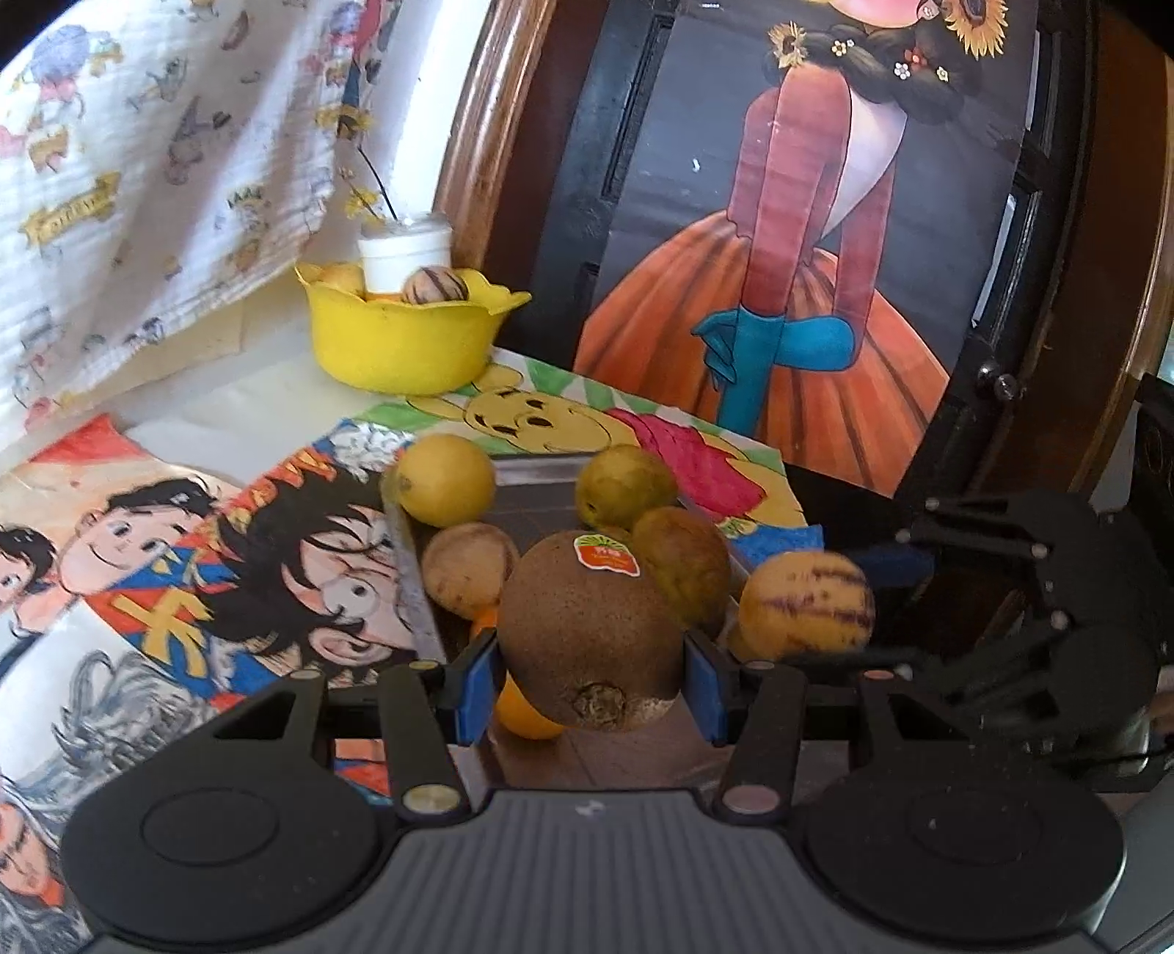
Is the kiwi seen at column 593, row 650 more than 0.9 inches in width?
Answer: yes
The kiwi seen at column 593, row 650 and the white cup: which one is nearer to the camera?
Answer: the kiwi
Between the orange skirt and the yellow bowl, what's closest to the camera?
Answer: the yellow bowl
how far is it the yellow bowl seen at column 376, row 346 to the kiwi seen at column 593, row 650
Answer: 14.2 inches
